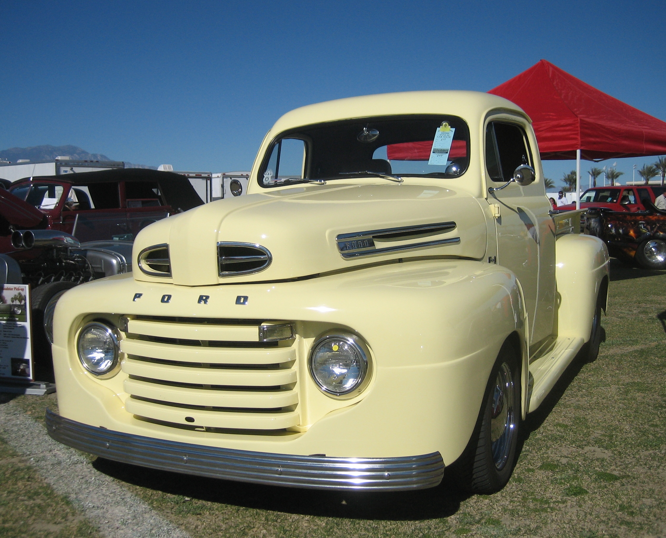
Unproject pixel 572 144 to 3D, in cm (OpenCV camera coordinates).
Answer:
(360, -188, 879)

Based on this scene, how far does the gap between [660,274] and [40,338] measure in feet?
34.0

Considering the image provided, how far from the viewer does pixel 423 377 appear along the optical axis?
194 centimetres

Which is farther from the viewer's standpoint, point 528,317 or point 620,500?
point 528,317

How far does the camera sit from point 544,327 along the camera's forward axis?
12.7 ft

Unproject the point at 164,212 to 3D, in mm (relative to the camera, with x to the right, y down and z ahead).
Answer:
(-2538, -850, 8828)

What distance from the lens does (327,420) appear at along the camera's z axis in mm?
2018

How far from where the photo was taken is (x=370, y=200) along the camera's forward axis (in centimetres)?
267

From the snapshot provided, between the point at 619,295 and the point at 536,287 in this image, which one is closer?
the point at 536,287

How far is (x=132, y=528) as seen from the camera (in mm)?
2303

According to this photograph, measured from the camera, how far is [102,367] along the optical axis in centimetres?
245

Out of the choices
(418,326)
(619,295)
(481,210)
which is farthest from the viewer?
(619,295)

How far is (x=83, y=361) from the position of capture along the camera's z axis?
2475 millimetres

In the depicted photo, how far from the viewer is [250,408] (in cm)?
216

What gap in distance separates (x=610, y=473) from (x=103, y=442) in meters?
2.28

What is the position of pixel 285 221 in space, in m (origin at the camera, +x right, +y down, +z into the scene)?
(-0.18, -0.19, 2.27)

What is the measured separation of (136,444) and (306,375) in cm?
69

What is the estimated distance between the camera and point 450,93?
3.48 m

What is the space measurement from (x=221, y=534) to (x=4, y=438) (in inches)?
70.5

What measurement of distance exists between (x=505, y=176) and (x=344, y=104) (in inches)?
43.1

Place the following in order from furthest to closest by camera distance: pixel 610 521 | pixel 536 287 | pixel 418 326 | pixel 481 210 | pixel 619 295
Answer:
pixel 619 295 > pixel 536 287 > pixel 481 210 > pixel 610 521 > pixel 418 326

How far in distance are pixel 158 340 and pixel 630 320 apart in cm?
566

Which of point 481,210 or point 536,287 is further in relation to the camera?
point 536,287
